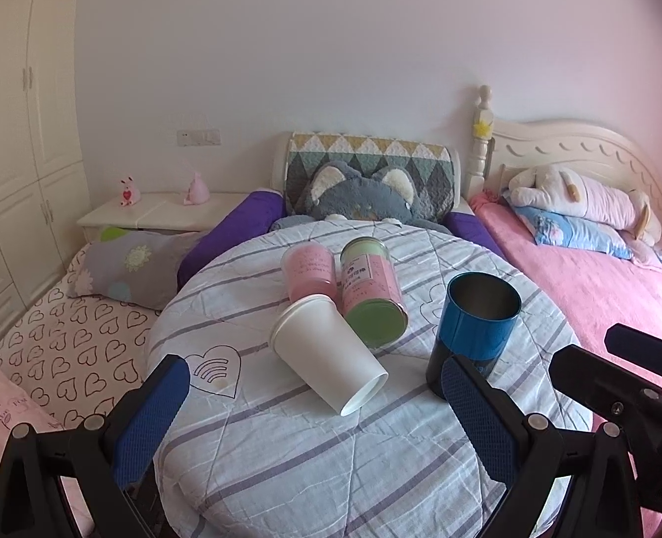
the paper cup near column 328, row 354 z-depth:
23.3cm
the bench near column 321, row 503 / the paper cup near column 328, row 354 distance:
11.8cm
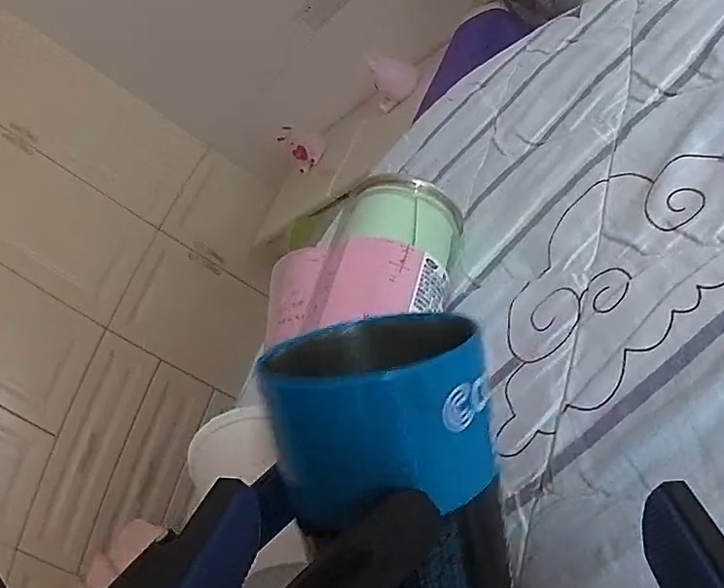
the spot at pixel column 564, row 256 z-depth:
25.2cm
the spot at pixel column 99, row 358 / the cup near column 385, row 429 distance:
191.9cm
